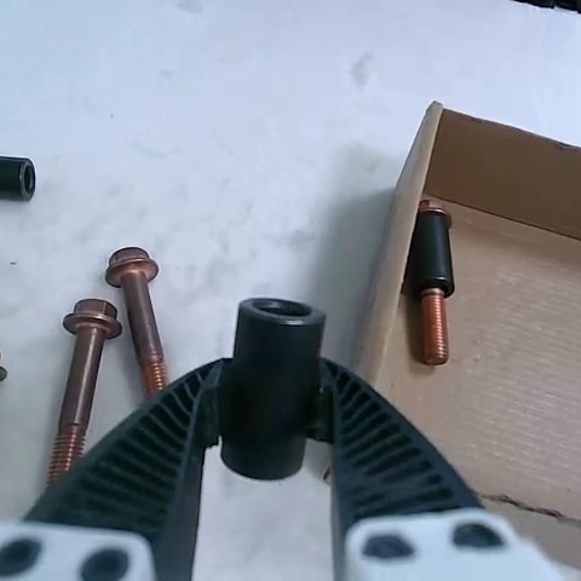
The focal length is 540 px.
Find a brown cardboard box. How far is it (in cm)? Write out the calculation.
Location: (546, 406)
Edge pixels: (512, 128), (512, 519)
Span in pixels = 519 - 128 = 391 px
Actual span ≈ 15.2 cm
Depth = focal length × actual span / span in pixels = 540 × 15.2 / 391 = 21.0 cm
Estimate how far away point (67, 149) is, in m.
0.263
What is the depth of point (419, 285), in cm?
23.3
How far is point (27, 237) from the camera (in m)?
0.233
